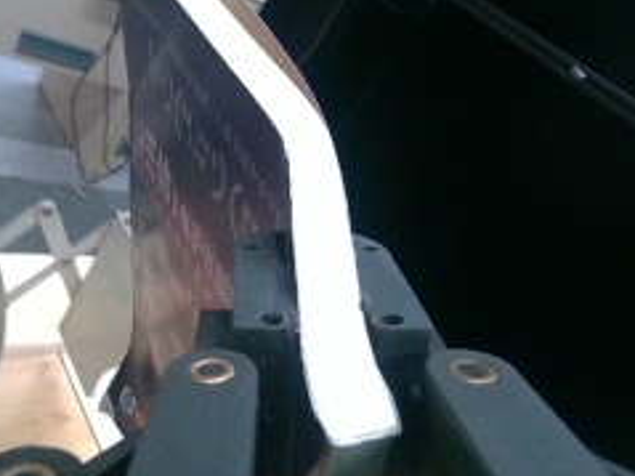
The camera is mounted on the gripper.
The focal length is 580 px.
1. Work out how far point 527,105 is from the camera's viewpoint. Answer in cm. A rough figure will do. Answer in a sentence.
Point 527,105 appears at a camera distance of 133 centimeters.
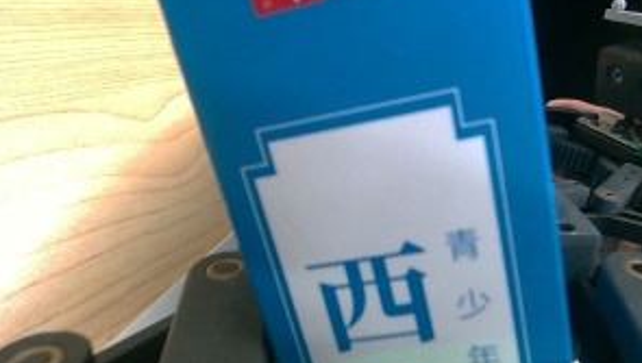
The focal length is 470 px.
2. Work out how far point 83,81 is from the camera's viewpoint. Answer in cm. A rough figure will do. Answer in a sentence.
Point 83,81 appears at a camera distance of 18 centimeters.
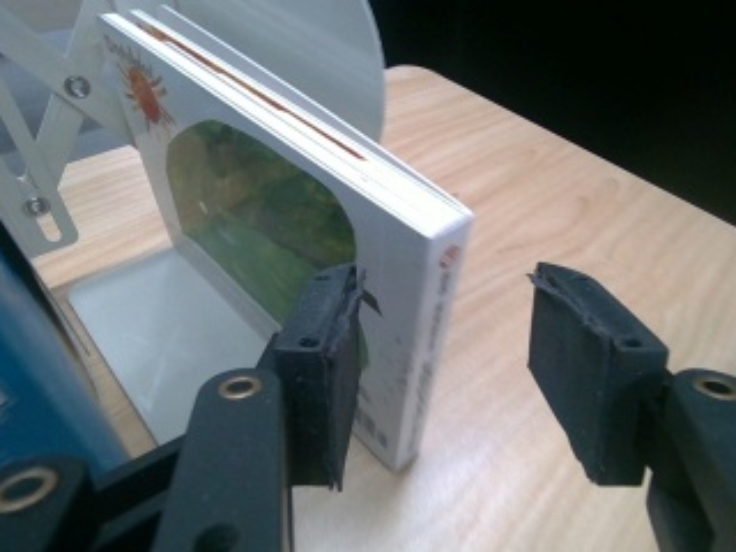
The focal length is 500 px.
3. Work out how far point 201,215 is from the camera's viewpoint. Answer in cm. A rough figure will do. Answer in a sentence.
Point 201,215 appears at a camera distance of 22 centimeters.
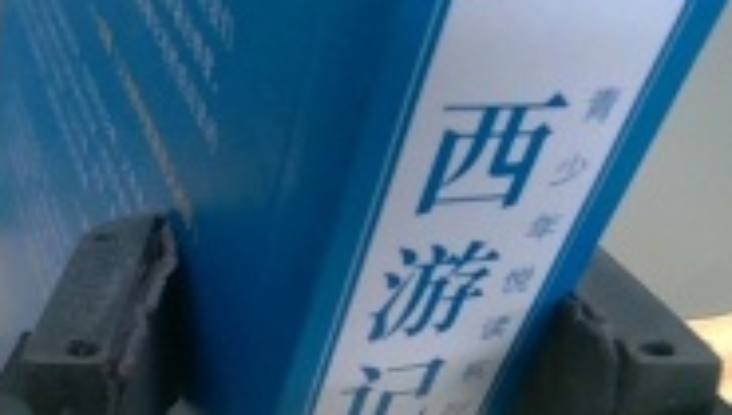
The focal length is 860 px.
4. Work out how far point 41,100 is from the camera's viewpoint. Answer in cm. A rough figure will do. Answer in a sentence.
Point 41,100 appears at a camera distance of 16 centimeters.
